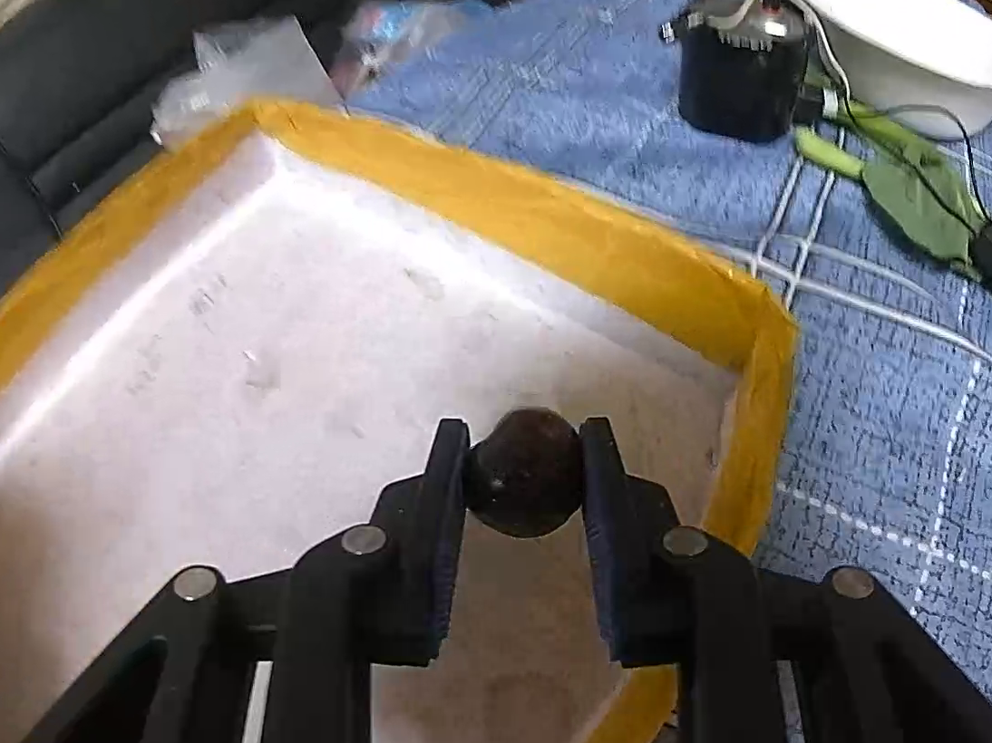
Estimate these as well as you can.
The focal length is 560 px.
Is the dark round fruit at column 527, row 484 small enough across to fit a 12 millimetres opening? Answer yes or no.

no

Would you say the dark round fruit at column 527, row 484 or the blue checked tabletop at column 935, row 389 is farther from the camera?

blue checked tabletop

